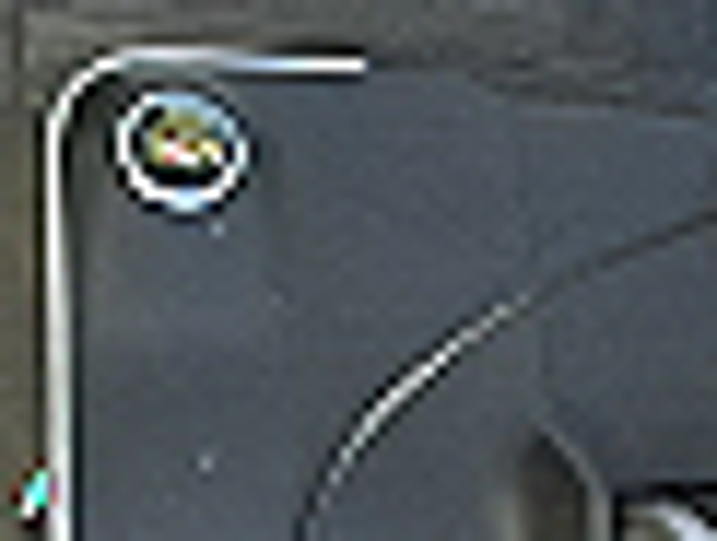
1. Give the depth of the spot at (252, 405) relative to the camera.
I'd say 48.4cm.
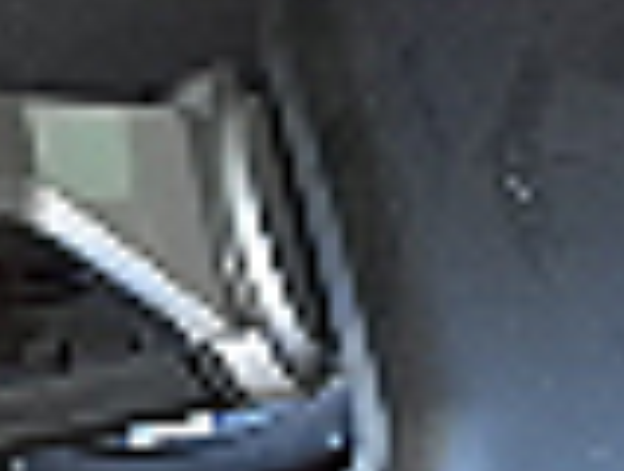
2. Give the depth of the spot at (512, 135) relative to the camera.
I'd say 39.9cm.
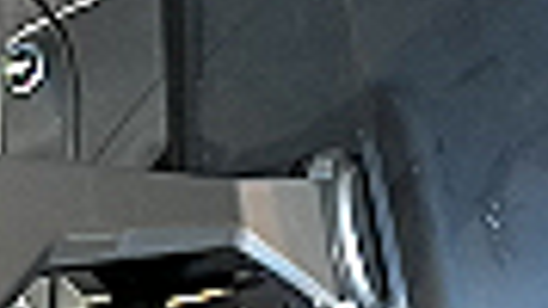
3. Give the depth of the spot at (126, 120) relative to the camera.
I'd say 53.1cm.
